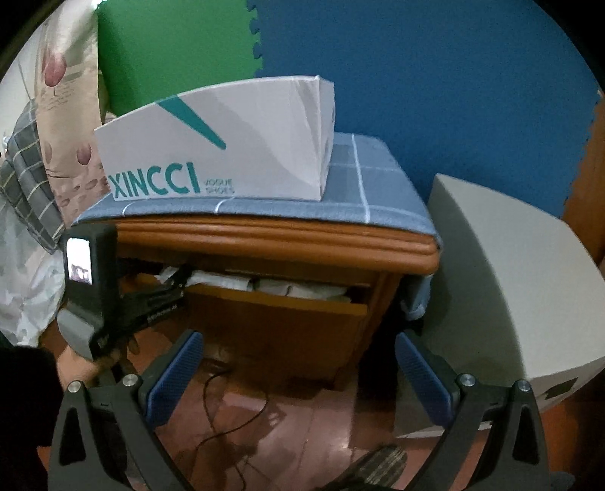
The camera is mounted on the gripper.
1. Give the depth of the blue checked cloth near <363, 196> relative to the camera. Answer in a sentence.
Seen from the camera, the blue checked cloth near <363, 196> lies at a depth of 21.4 centimetres.
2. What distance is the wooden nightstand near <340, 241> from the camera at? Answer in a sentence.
The distance from the camera to the wooden nightstand near <340, 241> is 17.9 centimetres.
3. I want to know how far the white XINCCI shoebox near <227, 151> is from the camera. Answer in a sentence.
The picture puts the white XINCCI shoebox near <227, 151> at a depth of 18.4 centimetres.
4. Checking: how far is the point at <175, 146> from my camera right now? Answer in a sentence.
The point at <175, 146> is at a depth of 18.5 centimetres.
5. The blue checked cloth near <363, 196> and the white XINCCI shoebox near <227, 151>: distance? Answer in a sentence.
The Euclidean distance from the blue checked cloth near <363, 196> to the white XINCCI shoebox near <227, 151> measures 13.5 centimetres.
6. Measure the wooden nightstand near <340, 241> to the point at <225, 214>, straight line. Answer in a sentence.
The vector from the wooden nightstand near <340, 241> to the point at <225, 214> has a length of 10.2 centimetres.
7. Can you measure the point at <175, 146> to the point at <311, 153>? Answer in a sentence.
The point at <175, 146> and the point at <311, 153> sit about 13.4 centimetres from each other.
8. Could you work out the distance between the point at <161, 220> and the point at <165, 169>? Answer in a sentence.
The straight-line distance between the point at <161, 220> and the point at <165, 169> is 5.7 centimetres.
